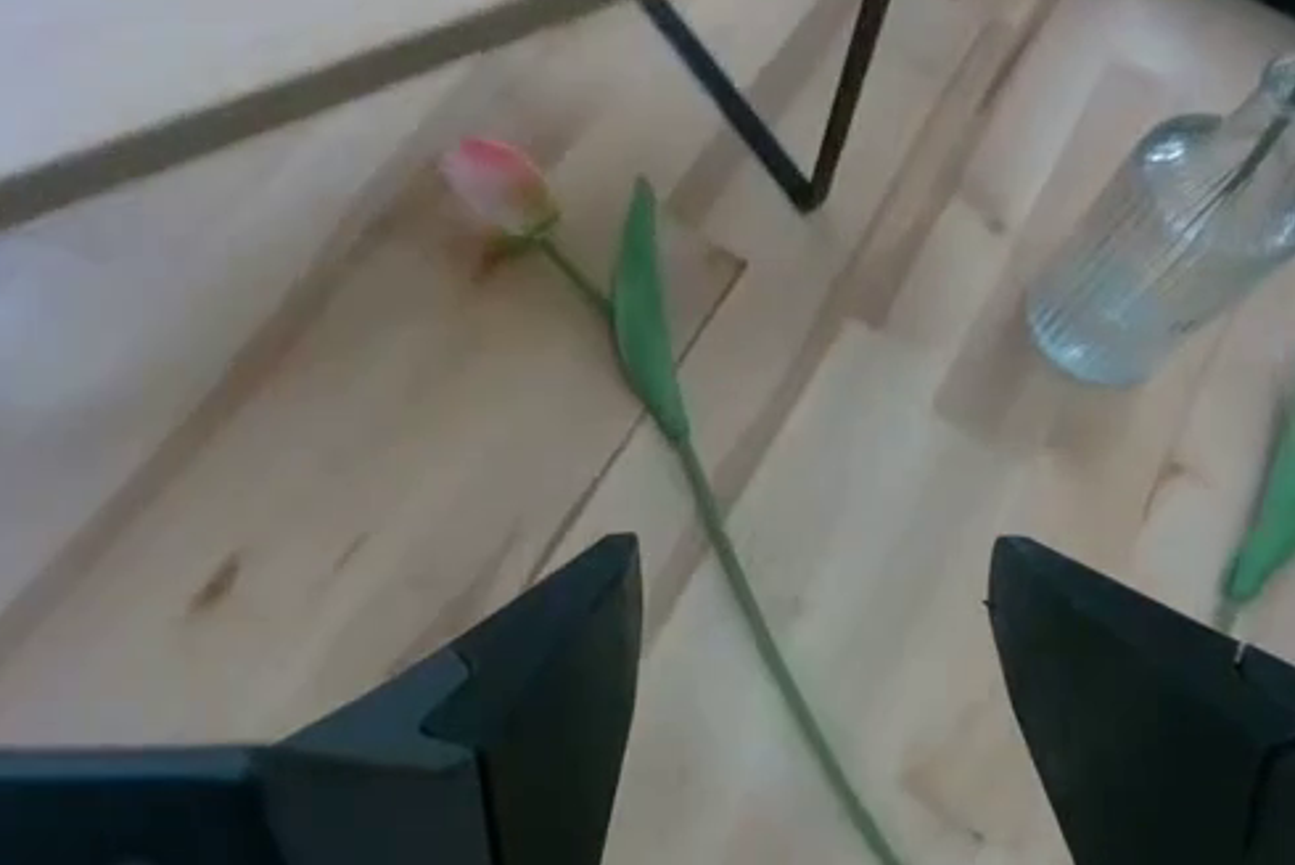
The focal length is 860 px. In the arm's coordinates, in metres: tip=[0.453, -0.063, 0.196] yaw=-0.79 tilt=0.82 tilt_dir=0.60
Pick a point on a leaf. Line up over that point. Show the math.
Leaf: pixel (638, 292)
Going straight down, the gripper lands at: (671, 735)
Error right in the picture ≈ -0.019 m
Error up in the picture ≈ 0.153 m
Picture right, in the arm's axes = (cos(yaw), sin(yaw)) = (cos(-0.79), sin(-0.79)) = (0.704, -0.710)
Picture up, in the arm's axes = (-sin(yaw), cos(yaw)) = (0.710, 0.704)
Move = error right × picture right + error up × picture up = -0.019 × (0.704, -0.710) + 0.153 × (0.710, 0.704) = (0.095, 0.121) m
Target = tip + move = (0.453, -0.063) + (0.095, 0.121) = (0.548, 0.058) m
Distance to move = √(0.095² + 0.121²) = 0.154 m
Lined up to begin with (within 0.02 m)? 0.154 ≥ 0.02, so no
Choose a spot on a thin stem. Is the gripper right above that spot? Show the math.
Thin stem: pixel (709, 509)
Going straight down, the gripper lands at: (671, 735)
Error right in the picture ≈ 0.010 m
Error up in the picture ≈ 0.074 m
Picture right, in the arm's axes = (cos(yaw), sin(yaw)) = (cos(-0.79), sin(-0.79)) = (0.704, -0.710)
Picture up, in the arm's axes = (-sin(yaw), cos(yaw)) = (0.710, 0.704)
Move = error right × picture right + error up × picture up = 0.010 × (0.704, -0.710) + 0.074 × (0.710, 0.704) = (0.060, 0.045) m
Target = tip + move = (0.453, -0.063) + (0.060, 0.045) = (0.513, -0.018) m
Distance to move = √(0.060² + 0.045²) = 0.075 m
Lined up (within 0.02 m)? 0.075 ≥ 0.02, so no
